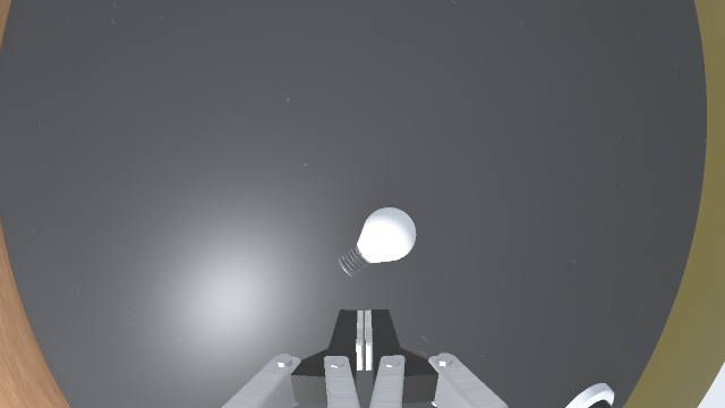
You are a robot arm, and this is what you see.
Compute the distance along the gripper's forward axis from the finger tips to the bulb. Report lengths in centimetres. 8
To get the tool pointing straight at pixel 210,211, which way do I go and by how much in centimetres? left 12, then up 2
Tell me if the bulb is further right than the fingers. yes
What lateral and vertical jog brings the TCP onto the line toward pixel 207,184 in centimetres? left 12, then up 4
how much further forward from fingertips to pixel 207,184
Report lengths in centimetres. 11
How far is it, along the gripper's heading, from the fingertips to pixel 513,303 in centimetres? 12
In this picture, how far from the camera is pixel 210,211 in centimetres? 22
